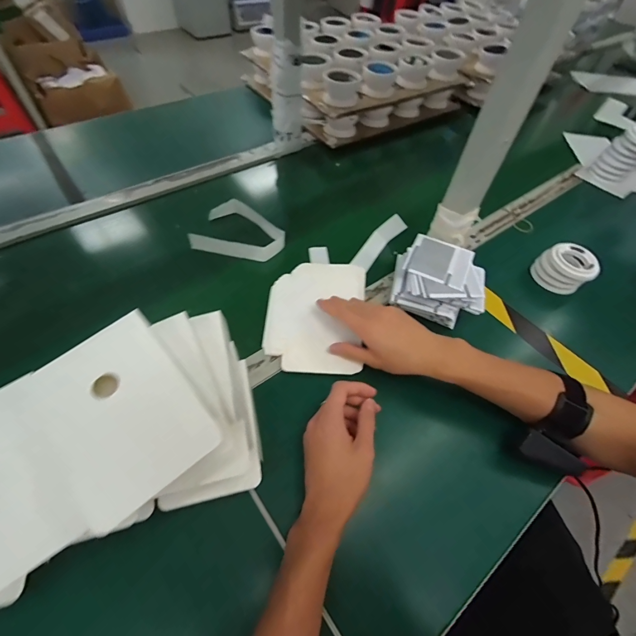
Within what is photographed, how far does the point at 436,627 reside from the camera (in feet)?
1.286

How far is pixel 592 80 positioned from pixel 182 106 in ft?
4.611

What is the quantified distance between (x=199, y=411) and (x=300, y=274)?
31.0 centimetres

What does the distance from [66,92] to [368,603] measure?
2735 mm

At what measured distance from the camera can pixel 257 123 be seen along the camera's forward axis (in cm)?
130.5

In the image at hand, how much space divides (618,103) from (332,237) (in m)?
1.005

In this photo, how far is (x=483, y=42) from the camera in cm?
97.2

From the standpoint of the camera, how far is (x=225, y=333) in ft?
1.229

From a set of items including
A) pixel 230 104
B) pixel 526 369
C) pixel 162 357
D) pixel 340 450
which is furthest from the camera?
pixel 230 104

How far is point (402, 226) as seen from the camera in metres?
0.575

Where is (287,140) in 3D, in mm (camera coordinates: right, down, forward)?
(-66, -385, 737)

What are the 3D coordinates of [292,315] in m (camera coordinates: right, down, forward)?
(-0.036, -0.004, 0.490)

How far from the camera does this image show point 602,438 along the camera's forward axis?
367 mm

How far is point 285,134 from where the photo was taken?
28.60 inches

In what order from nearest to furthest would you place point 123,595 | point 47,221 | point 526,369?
point 526,369 → point 123,595 → point 47,221

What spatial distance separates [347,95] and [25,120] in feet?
7.380

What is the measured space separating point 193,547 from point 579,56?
2050 mm

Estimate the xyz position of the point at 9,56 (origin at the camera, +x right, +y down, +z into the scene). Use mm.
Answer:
(-1718, -1456, 1891)

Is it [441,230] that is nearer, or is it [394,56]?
[441,230]

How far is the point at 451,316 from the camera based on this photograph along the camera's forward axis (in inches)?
18.72

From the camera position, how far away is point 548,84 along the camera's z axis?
120.2 centimetres

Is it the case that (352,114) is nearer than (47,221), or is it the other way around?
(47,221)
